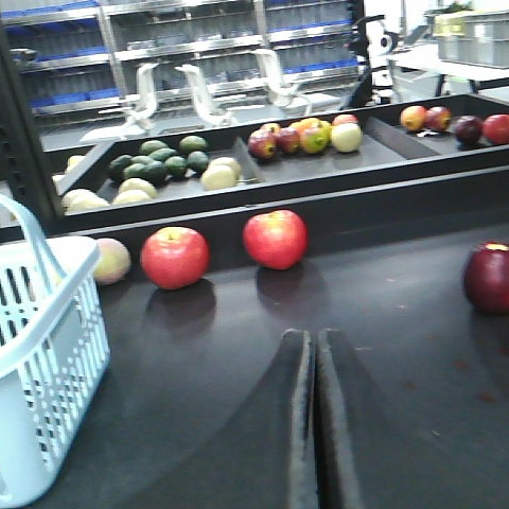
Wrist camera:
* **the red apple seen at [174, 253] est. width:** 10.0 centimeters.
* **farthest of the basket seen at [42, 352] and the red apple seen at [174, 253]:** The red apple.
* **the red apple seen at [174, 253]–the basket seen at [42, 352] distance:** 32.3 centimeters.
